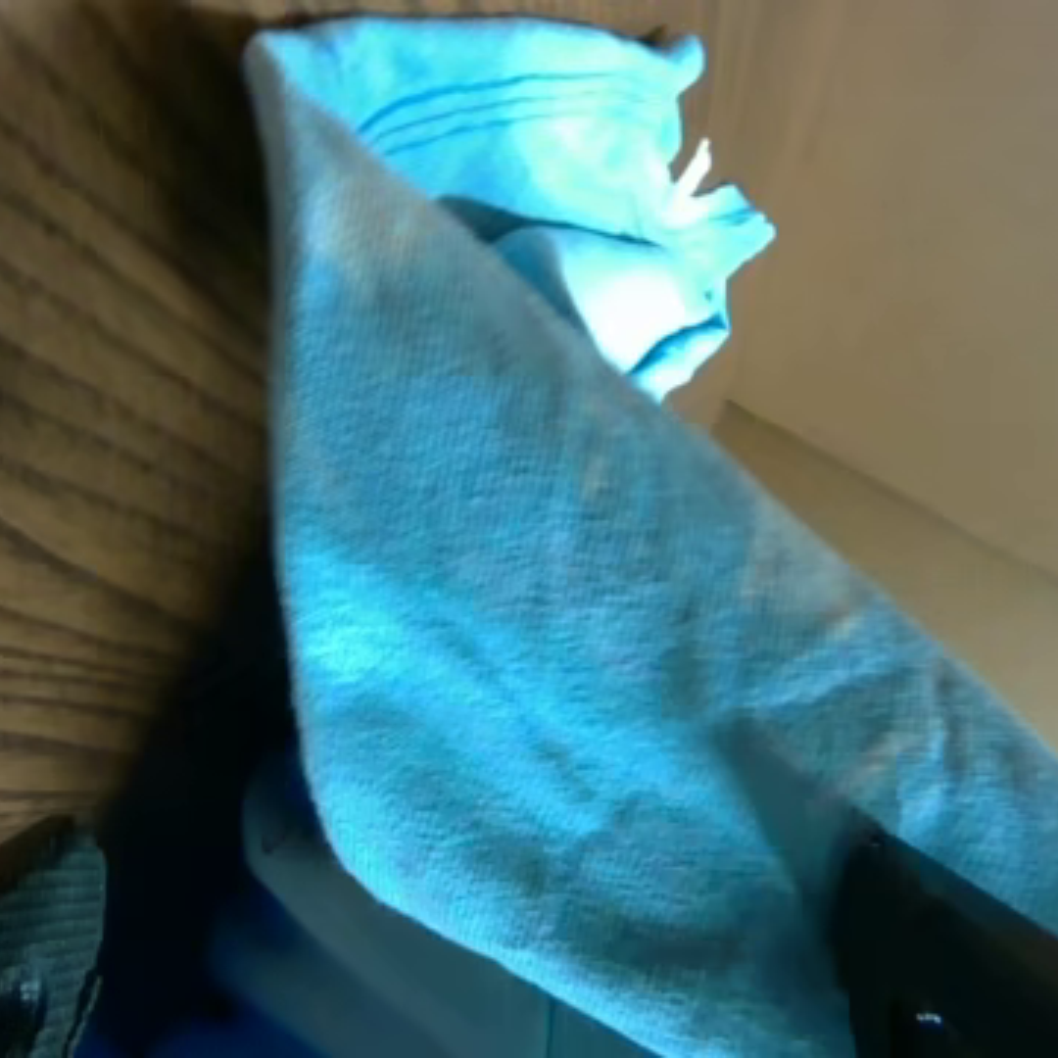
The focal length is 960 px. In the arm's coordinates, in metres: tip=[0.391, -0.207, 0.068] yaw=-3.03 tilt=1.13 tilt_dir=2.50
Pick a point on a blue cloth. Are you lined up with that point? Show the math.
Blue cloth: pixel (533, 589)
Where the gripper would land if lowered straight down: (468, 869)
Offset right in the picture ≈ 0.023 m
Offset up in the picture ≈ 0.016 m
Picture right, in the arm's axes = (cos(yaw), sin(yaw)) = (cos(-3.03), sin(-3.03)) = (-0.994, -0.111)
Picture up, in the arm's axes = (-sin(yaw), cos(yaw)) = (0.111, -0.994)
Move = offset right × picture right + offset up × picture up = 0.023 × (-0.994, -0.111) + 0.016 × (0.111, -0.994) = (-0.021, -0.018) m
Target = tip + move = (0.391, -0.207) + (-0.021, -0.018) = (0.370, -0.225) m
Length of the move = √((-0.021)² + (-0.018)²) = 0.028 m
Lined up (within 0.02 m)? 0.028 ≥ 0.02, so no
